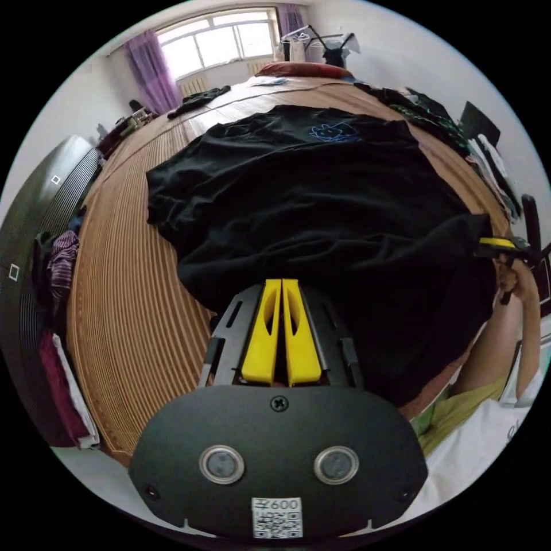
Input: What's the distance to the spot at pixel (199, 239) from the camera position? Round it.
Output: 21cm
Input: I need the actual distance from the spot at pixel (329, 143) to the spot at pixel (178, 150), not the on-screen one. Round it.
Output: 41cm
Input: Where along the depth axis is the spot at pixel (329, 143), counting from the camera? Round it.
Output: 22cm
Input: Compute the depth of the spot at pixel (178, 150) in camera coordinates. Round it.
Output: 32cm
Input: Tell me how far into the scene the spot at pixel (184, 222) sits, measured from the camera. Round it.
Output: 21cm
